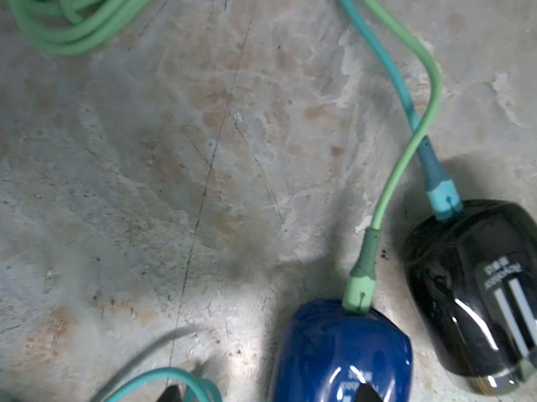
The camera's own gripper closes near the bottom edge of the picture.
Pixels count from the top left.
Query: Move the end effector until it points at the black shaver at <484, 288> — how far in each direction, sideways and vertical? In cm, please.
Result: 8.4 cm right and 0.8 cm up in the tool frame.
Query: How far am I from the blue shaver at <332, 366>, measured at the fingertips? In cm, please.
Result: 3.9 cm.
